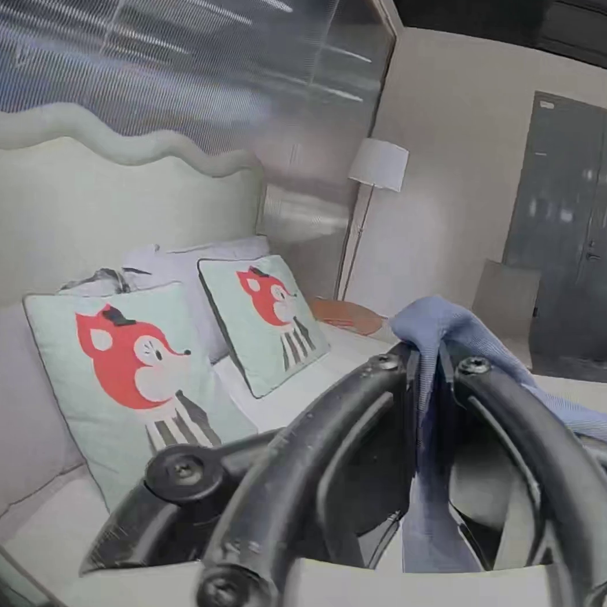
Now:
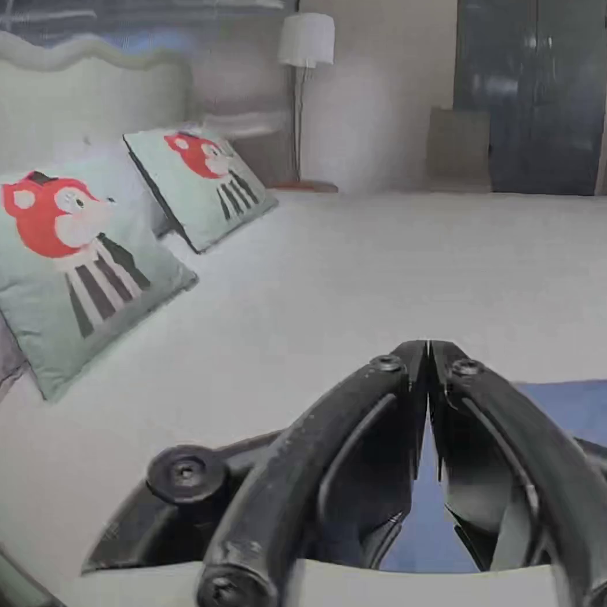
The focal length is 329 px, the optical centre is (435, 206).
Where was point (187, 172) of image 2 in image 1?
[256, 318]
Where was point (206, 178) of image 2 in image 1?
[273, 325]
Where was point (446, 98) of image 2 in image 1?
[499, 246]
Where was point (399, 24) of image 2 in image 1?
[468, 159]
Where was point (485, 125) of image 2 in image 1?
[533, 285]
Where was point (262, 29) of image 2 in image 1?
[338, 140]
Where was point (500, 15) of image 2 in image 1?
[564, 165]
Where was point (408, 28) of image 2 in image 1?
[475, 165]
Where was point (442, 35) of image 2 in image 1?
[506, 177]
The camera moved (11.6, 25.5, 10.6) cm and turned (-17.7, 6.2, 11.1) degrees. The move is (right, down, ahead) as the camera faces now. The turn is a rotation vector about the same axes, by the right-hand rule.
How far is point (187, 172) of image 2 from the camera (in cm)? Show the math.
Match in image 1: (256, 318)
Lens distortion: too large to triangulate
Depth ≈ 72.7 cm
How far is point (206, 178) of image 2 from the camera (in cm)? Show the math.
Match in image 1: (273, 325)
Lens distortion: too large to triangulate
Depth ≈ 77.7 cm
